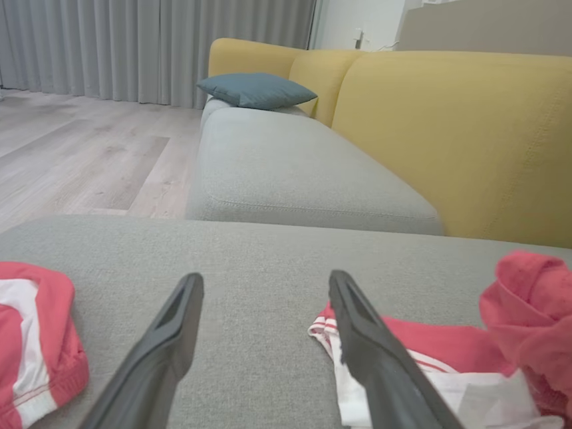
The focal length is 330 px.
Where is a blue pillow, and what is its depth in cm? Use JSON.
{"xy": [254, 90], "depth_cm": 158.3}
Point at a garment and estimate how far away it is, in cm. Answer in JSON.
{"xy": [436, 346], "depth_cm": 25.9}
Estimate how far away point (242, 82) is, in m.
1.64
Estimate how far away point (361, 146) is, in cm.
123.7
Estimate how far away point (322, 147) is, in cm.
97.6
